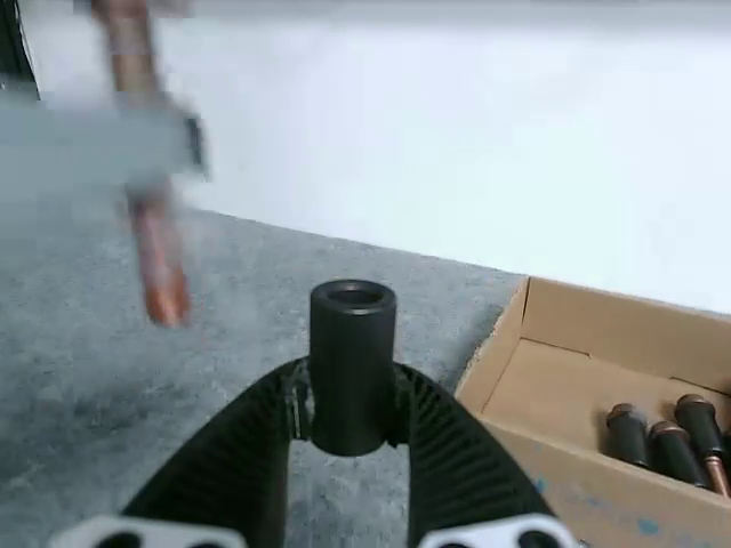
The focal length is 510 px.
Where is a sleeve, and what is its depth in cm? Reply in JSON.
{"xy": [353, 364], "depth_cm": 10.4}
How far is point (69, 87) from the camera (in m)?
0.622
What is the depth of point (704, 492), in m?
0.199
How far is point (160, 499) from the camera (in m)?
0.077
